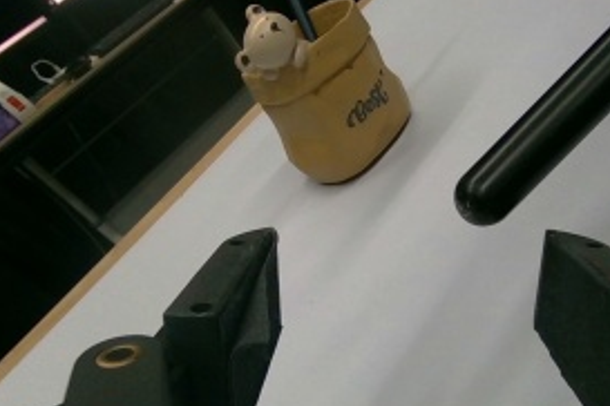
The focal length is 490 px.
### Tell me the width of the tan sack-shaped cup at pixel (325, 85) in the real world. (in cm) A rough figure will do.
7 cm

